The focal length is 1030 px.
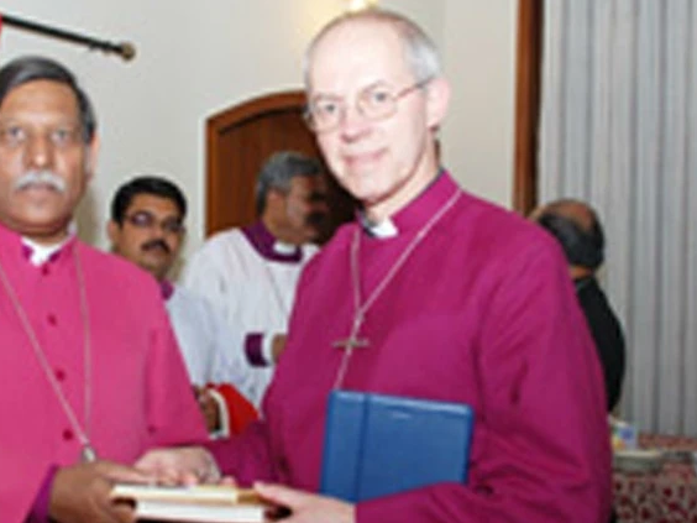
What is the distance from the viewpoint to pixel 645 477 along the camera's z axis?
4.06 m

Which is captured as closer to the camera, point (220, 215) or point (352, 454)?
point (352, 454)

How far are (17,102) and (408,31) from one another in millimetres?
702

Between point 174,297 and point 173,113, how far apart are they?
2.24 metres

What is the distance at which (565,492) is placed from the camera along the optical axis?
4.46 feet

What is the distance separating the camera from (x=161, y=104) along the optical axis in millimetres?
5402

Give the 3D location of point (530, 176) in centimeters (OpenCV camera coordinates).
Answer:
(106, -50, 618)

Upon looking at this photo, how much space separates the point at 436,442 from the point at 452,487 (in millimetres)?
63

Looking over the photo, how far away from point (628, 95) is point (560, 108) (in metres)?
0.37

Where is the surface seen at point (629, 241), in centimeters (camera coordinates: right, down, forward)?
(150, -11, 573)

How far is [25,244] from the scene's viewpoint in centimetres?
184

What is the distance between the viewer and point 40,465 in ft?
5.23

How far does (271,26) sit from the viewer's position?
5.70 metres

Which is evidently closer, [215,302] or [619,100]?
[215,302]

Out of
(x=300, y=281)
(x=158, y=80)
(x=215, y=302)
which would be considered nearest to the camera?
(x=300, y=281)

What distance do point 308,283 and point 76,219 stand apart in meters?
3.31

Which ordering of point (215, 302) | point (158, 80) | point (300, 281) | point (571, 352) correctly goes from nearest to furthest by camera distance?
1. point (571, 352)
2. point (300, 281)
3. point (215, 302)
4. point (158, 80)

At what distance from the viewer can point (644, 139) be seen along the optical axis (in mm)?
5709

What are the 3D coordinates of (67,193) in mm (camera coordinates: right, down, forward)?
(-501, -121, 1804)

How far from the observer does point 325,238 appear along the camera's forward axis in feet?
14.1

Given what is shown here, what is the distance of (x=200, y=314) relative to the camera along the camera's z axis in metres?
3.58

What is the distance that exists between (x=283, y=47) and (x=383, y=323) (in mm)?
4418

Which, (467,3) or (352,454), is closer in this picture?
(352,454)
